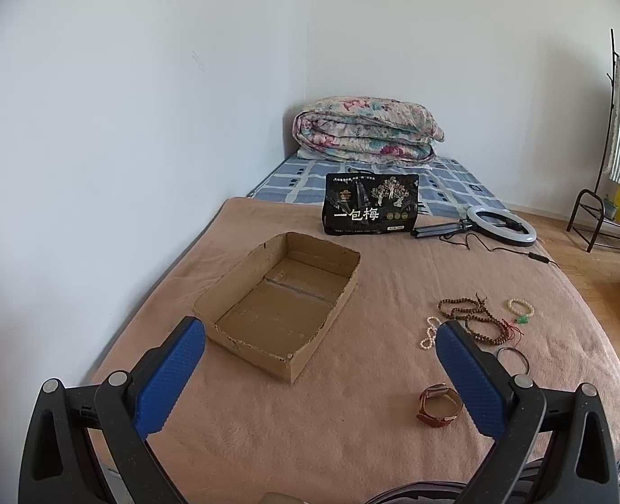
Does the gap between the lens and pixel (294, 458) exceed 20 cm?
[A] Yes
[B] No
Answer:
A
Say whether pixel (422, 188) is located less than 70 cm from the camera that shot this.
[A] No
[B] Yes
Answer:
A
Which is closer: pixel (365, 61), pixel (105, 371)?
[A] pixel (365, 61)
[B] pixel (105, 371)
Answer:
B
How far does the camera sit from the shallow open brown cardboard box at (279, 304)?
[A] 28.7 cm
[B] 46.1 cm
Answer:
B
How far away does pixel (294, 406) sit from the point where this was shot?
[A] 31.1 cm
[B] 11.1 cm
[C] 6.6 cm
[D] 18.6 cm
Answer:
A
What distance separates pixel (365, 61) from the shallow open brown cardboard box at (279, 304)?
[A] 164.3 cm
[B] 79.7 cm
[C] 235.9 cm
[D] 114.5 cm
Answer:
A
How far into the scene is pixel (380, 158), counting from the camera?
[A] 128.9 cm
[B] 82.6 cm
Answer:
A
Find the depth of pixel (233, 246).
[A] 62.2 cm
[B] 102.8 cm
Answer:
A
